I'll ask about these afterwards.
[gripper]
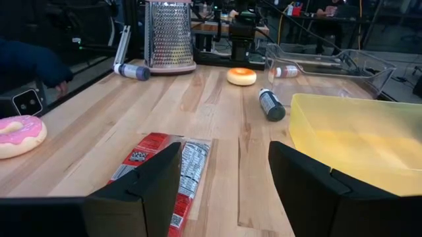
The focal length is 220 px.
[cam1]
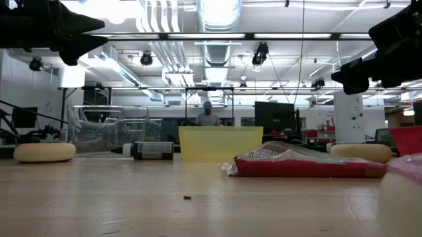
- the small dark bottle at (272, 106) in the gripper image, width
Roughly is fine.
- 0.04 metres
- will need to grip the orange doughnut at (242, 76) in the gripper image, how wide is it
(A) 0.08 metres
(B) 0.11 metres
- A
